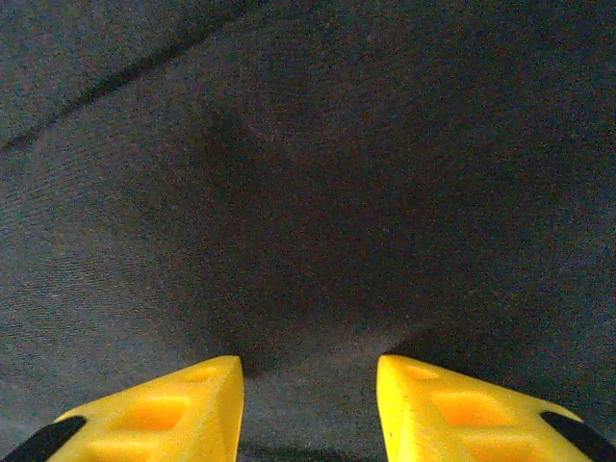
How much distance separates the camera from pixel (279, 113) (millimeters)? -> I'd say 62 mm.
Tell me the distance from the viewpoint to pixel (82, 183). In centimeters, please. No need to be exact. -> Roughly 8 cm.
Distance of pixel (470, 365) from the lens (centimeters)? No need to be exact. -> 9 cm.
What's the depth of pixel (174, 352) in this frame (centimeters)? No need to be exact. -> I'd say 10 cm.
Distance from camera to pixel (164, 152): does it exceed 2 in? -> Yes
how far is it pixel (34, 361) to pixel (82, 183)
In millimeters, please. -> I'd say 78 mm.
